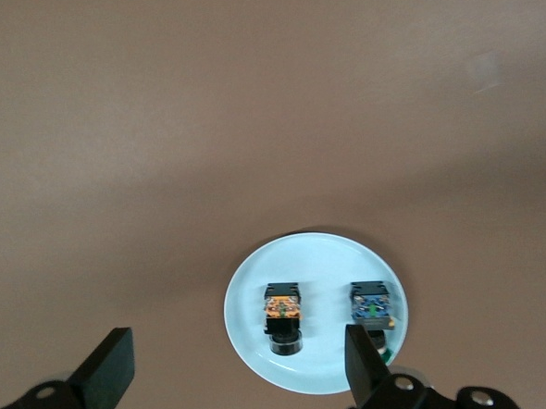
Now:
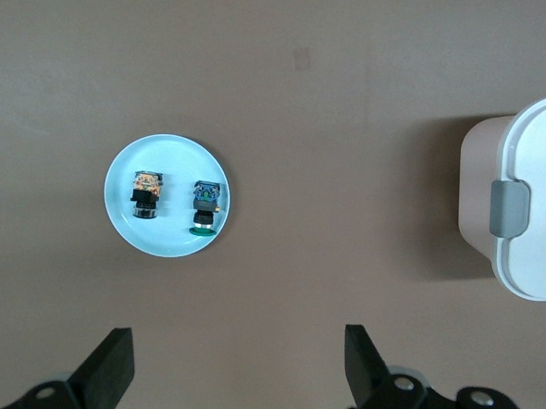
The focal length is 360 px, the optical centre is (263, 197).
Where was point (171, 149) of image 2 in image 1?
[304, 248]
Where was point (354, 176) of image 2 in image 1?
out of view
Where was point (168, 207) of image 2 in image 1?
[314, 325]
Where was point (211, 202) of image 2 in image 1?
[381, 317]
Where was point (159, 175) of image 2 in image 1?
[295, 288]
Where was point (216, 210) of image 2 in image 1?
[389, 326]
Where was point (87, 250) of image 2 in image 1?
[215, 391]
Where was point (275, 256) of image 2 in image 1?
[481, 365]
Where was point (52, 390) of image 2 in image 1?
on the gripper
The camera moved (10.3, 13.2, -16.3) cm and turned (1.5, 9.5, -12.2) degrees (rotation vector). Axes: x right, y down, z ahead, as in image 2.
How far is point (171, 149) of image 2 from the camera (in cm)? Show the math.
Match in image 1: (304, 248)
Lens distortion: small
Corrected for the turn = (304, 248) rotated by (-1.5, -9.5, 12.2) degrees = (232, 259)
Disparity in y = 259 − 149 = 110 px
Pixels from centre = 259 − 197 = 62 px
Depth = (focal length × move down − pixels from centre × move ahead) ÷ disparity = (360 × 13.2 − 62 × (-16.3)) ÷ 110 = (4752 − (-1010.6)) ÷ 110 = 5762.6 ÷ 110 = 52.4 cm
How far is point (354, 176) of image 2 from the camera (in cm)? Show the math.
Match in image 1: out of view, so can't triangulate
Depth by eye ≈ 53.6 cm
